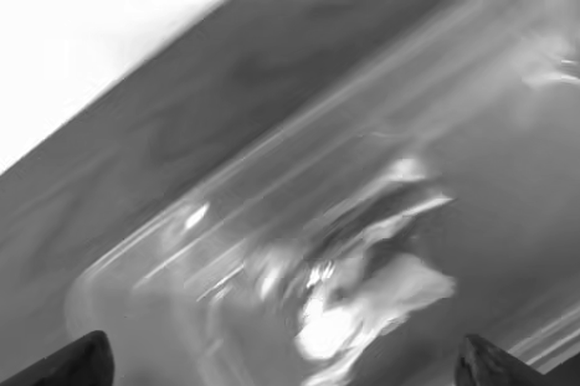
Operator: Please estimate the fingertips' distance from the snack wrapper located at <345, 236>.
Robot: 15.2 centimetres.
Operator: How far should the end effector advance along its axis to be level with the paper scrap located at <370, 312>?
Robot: 11.2 centimetres.
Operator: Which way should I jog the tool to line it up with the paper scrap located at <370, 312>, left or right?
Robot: Right.
